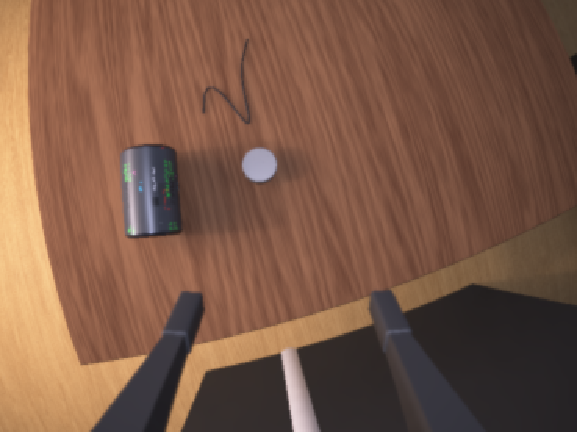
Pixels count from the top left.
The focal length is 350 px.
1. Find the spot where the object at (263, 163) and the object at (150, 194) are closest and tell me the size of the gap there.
8.4 cm.
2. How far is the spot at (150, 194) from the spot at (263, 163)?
14.8 cm.
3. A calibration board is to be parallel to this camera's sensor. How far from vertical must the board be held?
85 degrees.
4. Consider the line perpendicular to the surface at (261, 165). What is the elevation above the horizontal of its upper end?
90 degrees.
